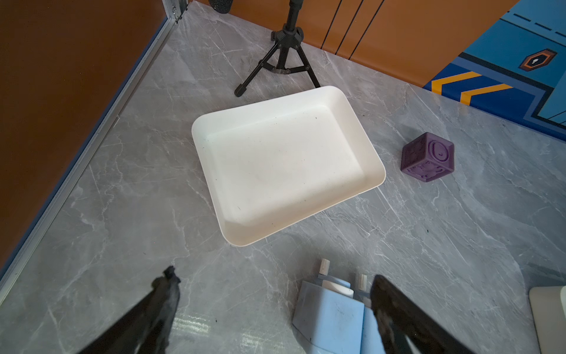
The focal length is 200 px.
From the lens, the spot at pixel (161, 339) is about 8.0 cm away.
Depth comparison of the spot at pixel (249, 203) and the spot at pixel (151, 45): the farther is the spot at pixel (151, 45).
Measured from the camera, the spot at pixel (338, 271) is 29.4 cm away.
The depth of the spot at pixel (512, 77) is 43.4 cm.
In camera coordinates, the spot at pixel (448, 198) has a depth of 37.6 cm.
The spot at pixel (151, 45) and the spot at pixel (255, 11) sit about 22.7 cm from each other.
